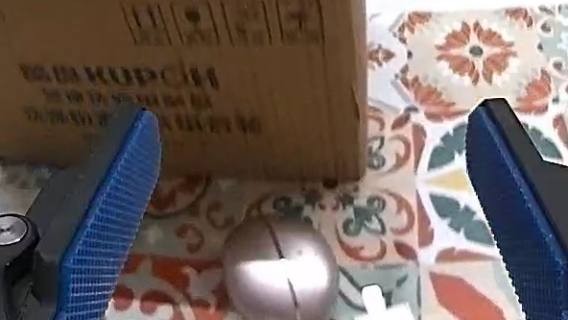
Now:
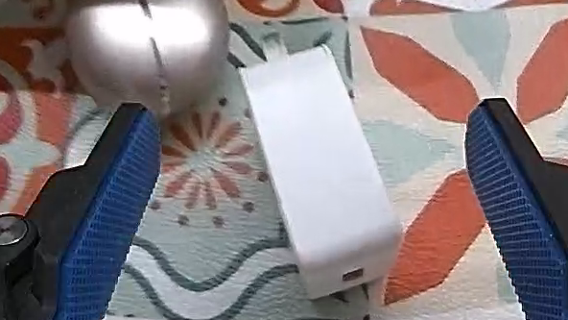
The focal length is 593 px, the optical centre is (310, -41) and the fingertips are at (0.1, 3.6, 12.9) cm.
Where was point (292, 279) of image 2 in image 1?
out of view
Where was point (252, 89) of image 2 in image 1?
[355, 314]
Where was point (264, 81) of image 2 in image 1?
[361, 307]
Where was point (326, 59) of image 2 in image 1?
[404, 294]
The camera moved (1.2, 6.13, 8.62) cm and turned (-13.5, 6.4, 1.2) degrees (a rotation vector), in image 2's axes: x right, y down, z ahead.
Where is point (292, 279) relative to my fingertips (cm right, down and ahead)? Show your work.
In image 1: out of view, so can't triangulate
Depth by eye ~ 14.2 cm
Right of the camera ~ -0.5 cm
Down from the camera ~ 8.5 cm
Offset = (right, down, depth) - fingertips = (-0.5, 8.5, 14.2) - (0.1, 3.6, 12.9) = (-0.6, 4.9, 1.3) cm
Would closing now pinch that exact spot? no
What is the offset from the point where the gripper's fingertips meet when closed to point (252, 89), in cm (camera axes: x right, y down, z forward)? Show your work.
In image 1: (355, 314)
Lens distortion: too large to triangulate
Depth by eye ~ 13.3 cm
Right of the camera = (x - centre x) * depth / focal length = (252 - 310) * 13.3 / 593 = -1.3 cm
Down from the camera = (y - centre y) * depth / focal length = (89 - (-41)) * 13.3 / 593 = 2.9 cm
Offset = (right, down, depth) - fingertips = (-1.3, 2.9, 13.3) - (0.1, 3.6, 12.9) = (-1.4, -0.7, 0.4) cm
Would closing now pinch that exact spot? maybe
